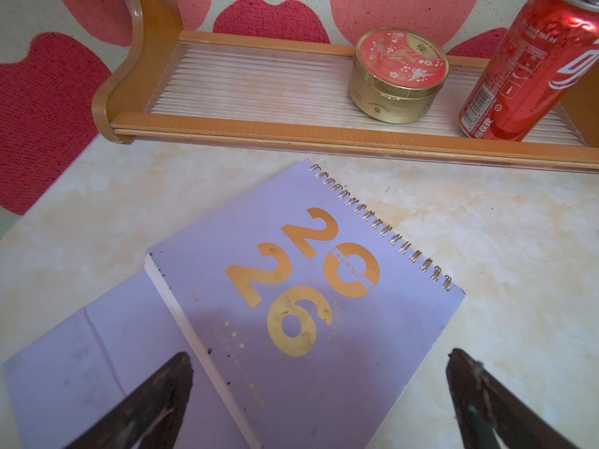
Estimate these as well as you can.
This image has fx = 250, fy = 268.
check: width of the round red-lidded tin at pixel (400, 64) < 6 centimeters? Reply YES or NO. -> NO
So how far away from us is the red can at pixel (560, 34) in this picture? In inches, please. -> The red can at pixel (560, 34) sits about 6.8 inches away.
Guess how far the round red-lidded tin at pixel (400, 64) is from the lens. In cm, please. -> It's about 25.4 centimeters away.
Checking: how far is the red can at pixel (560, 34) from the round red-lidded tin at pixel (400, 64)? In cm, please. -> Best guess: 11.9 centimeters.
